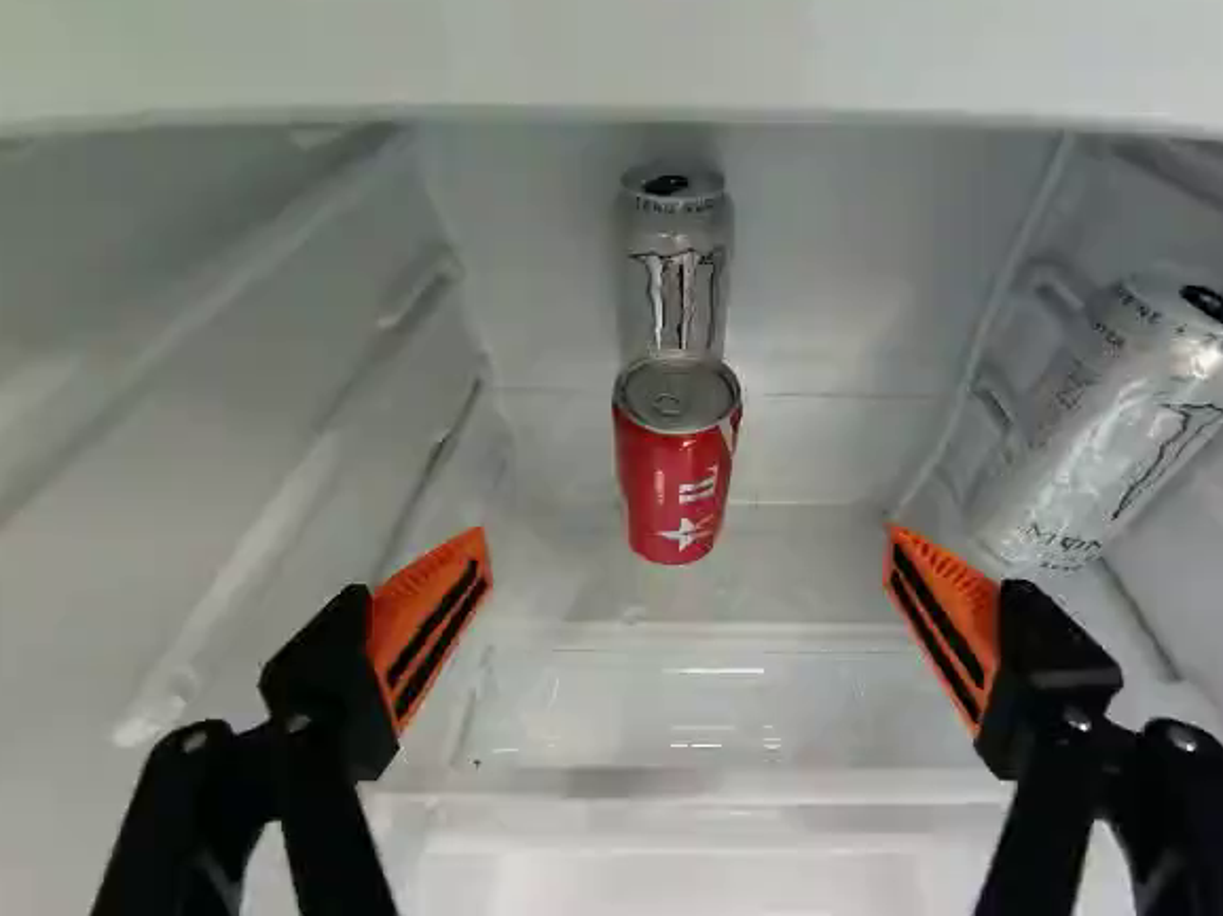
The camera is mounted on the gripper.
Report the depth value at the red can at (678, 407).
roughly 20.9 centimetres

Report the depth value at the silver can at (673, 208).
roughly 24.3 centimetres

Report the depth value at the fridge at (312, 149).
roughly 20.6 centimetres

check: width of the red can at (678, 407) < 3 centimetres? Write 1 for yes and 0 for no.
0

